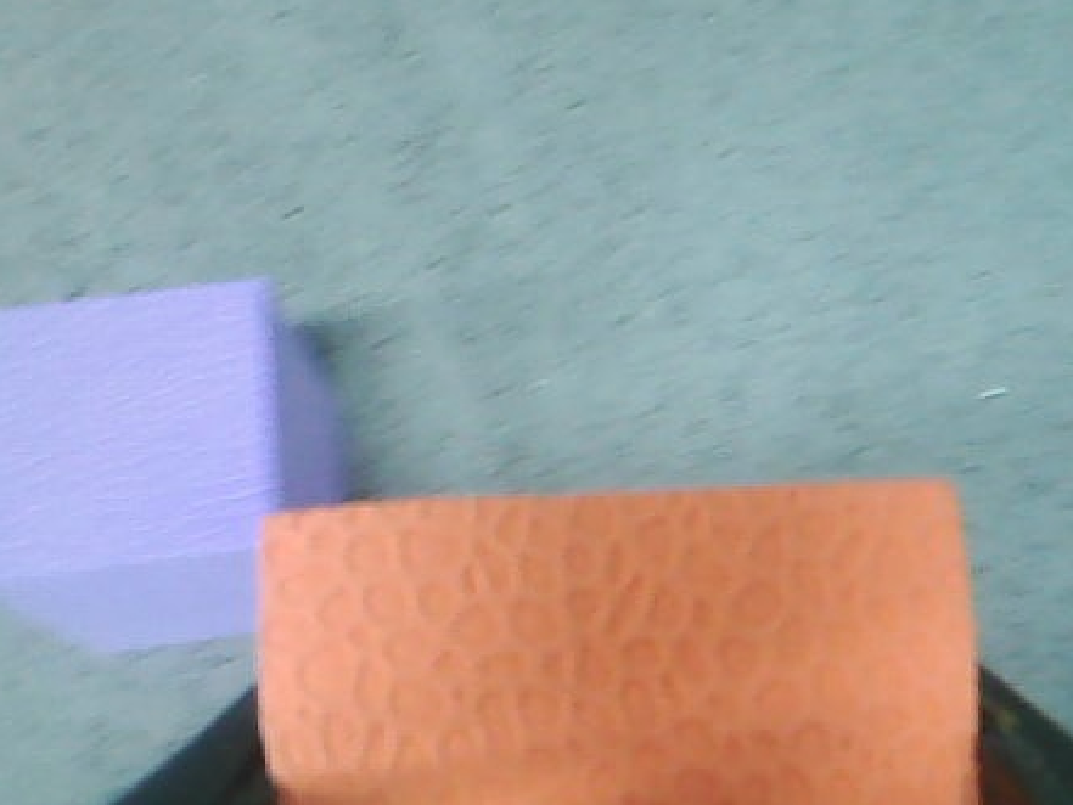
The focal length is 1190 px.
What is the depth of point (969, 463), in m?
0.291
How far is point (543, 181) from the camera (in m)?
0.325
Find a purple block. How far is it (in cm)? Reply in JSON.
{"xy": [142, 424], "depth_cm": 23.5}
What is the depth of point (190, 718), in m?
0.273
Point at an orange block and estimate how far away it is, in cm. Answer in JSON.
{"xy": [624, 764], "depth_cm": 9.3}
